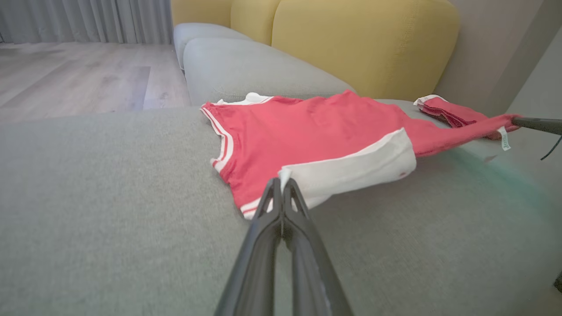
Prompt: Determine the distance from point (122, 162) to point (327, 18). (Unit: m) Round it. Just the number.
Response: 1.07

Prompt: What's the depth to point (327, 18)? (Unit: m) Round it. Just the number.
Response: 0.96

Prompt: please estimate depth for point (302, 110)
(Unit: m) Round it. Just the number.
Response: 0.39

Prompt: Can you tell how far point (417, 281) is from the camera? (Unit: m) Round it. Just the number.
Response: 0.18

